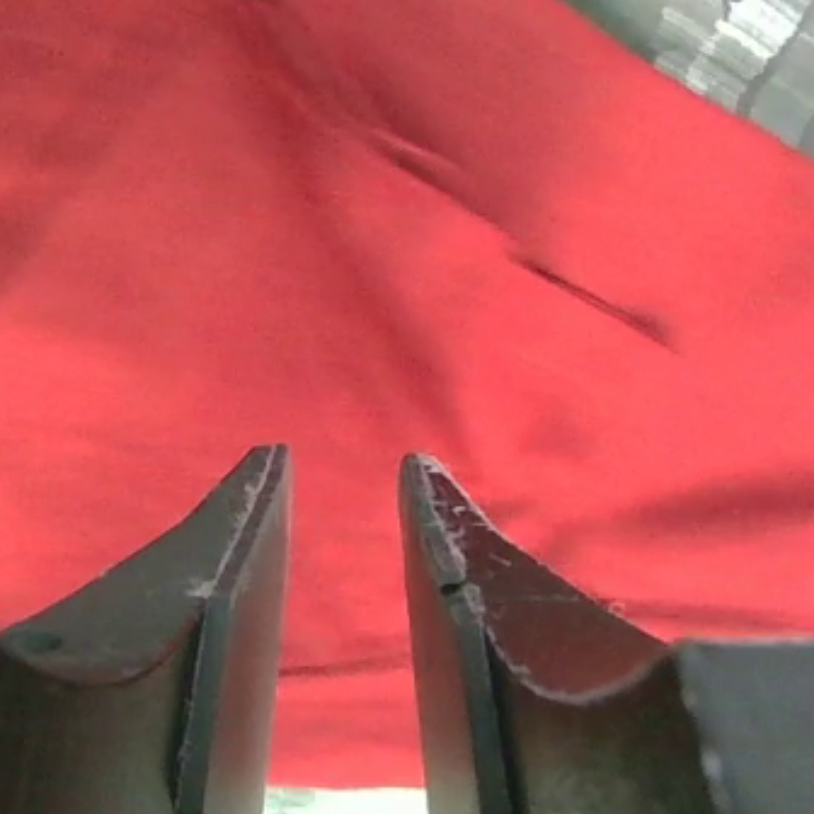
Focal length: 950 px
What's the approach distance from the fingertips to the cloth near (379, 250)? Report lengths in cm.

8.5 cm in the pointing direction.

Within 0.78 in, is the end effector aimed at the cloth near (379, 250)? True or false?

False.

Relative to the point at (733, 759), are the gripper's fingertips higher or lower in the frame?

In the frame, the gripper's fingertips appear higher than the point at (733, 759).

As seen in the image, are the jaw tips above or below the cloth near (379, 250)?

In the image, the jaw tips are below the cloth near (379, 250).

